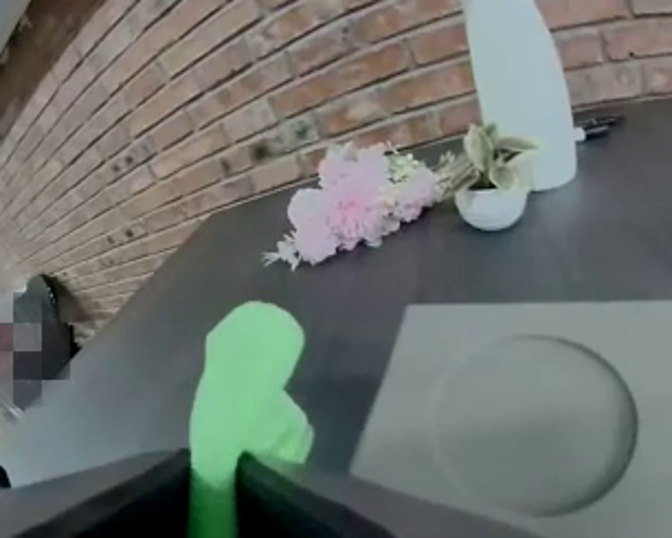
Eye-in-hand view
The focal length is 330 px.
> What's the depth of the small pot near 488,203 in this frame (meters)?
0.294
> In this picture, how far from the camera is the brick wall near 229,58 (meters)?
0.537
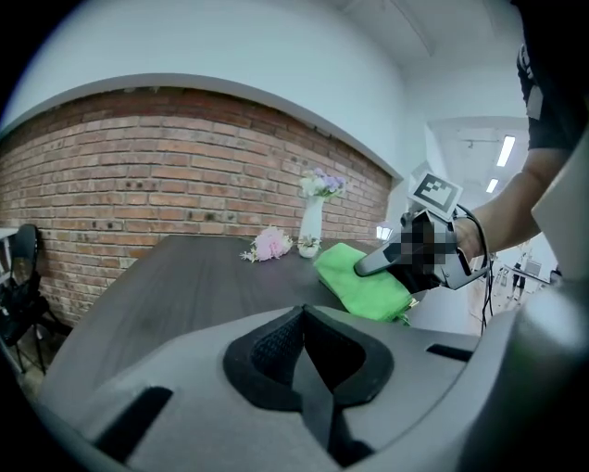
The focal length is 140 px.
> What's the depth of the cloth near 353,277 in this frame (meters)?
0.199
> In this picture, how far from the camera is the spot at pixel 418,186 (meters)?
0.148
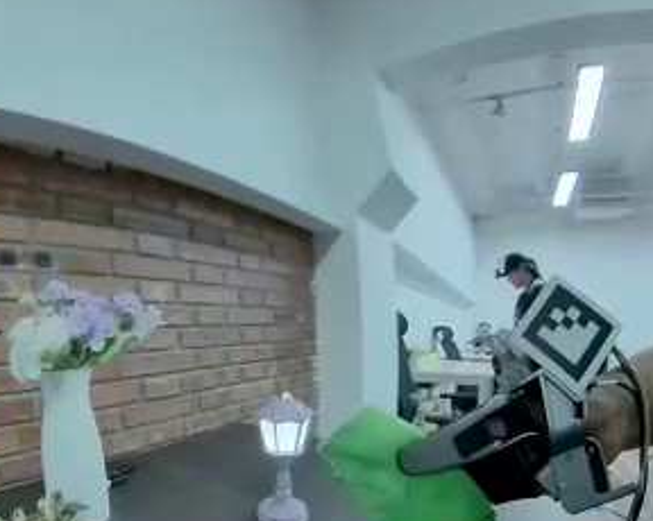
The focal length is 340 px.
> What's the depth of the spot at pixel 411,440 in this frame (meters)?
0.276
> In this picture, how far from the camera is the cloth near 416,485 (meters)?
0.252
